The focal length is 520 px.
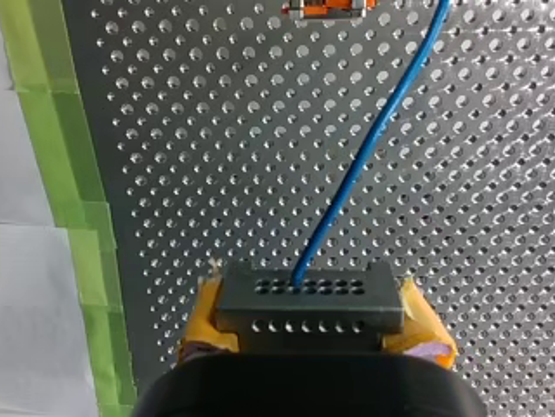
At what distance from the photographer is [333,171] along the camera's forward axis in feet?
1.403

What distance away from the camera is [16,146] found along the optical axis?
443 mm

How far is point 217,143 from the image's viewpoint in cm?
42.9

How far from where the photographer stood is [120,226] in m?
0.466

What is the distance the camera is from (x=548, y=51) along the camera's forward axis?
14.79 inches

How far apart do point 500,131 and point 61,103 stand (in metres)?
0.345

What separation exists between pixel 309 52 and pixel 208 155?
116 mm

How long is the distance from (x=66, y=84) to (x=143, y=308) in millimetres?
212

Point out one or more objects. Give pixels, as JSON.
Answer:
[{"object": "dark grey connector", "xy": [306, 292]}, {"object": "blue cable", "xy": [375, 141]}, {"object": "orange-tipped clip", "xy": [328, 9]}]

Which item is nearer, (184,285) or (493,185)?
(493,185)

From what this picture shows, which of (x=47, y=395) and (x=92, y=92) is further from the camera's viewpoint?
(x=47, y=395)

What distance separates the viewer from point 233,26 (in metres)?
0.388

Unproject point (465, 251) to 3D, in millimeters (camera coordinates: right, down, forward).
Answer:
(164, 37, 448)

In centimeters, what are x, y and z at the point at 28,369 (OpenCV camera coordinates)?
(-26.0, 16.8, 55.7)

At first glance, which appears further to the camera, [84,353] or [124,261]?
[84,353]

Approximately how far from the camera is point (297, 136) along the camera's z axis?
0.418m

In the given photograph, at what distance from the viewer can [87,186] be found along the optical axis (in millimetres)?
453

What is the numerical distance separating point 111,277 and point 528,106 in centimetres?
38.4
